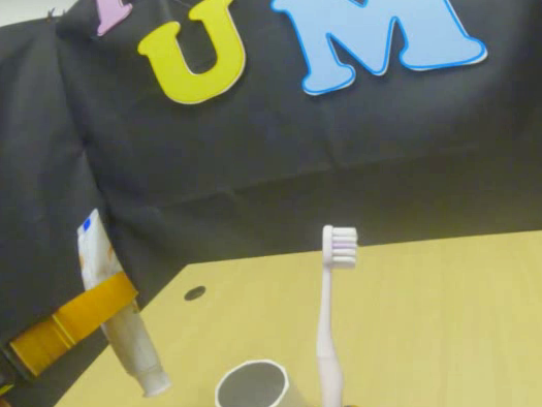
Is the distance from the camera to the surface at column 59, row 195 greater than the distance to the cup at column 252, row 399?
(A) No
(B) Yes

B

